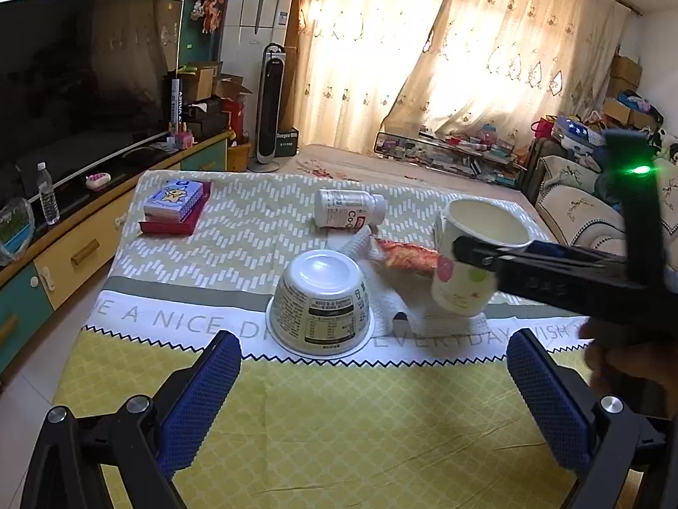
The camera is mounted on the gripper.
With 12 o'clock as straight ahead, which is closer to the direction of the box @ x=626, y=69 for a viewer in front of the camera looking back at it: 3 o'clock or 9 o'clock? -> 9 o'clock
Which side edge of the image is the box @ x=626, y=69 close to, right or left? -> right
